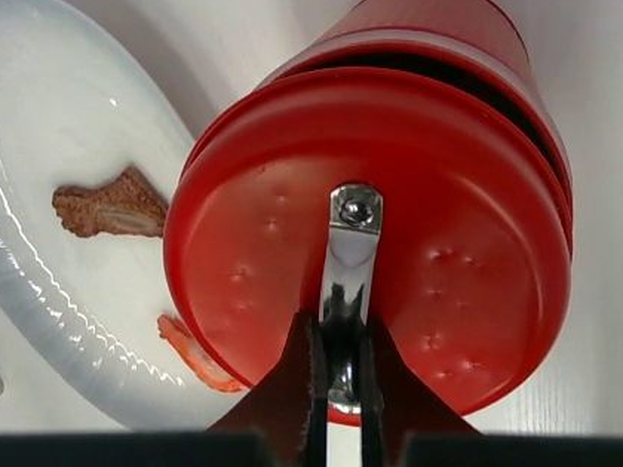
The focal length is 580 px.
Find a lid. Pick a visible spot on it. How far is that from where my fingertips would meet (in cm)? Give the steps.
Where the fingertips would meet: at (346, 325), depth ≈ 14.9 cm
Lid: at (470, 273), depth ≈ 13.1 cm
Ahead = object depth - fingertip depth = 13.1 - 14.9 = -1.8 cm
Right of the fingertips ≈ 2.8 cm
Down from the fingertips ≈ -1.4 cm
Total distance = √(ahead² + right² + down²) = √((-1.8)² + 2.8² + (-1.4)²) = 3.6 cm
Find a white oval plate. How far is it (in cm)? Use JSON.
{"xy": [22, 101], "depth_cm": 32.9}
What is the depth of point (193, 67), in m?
0.31
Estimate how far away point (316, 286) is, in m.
0.14
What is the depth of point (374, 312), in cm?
14.1
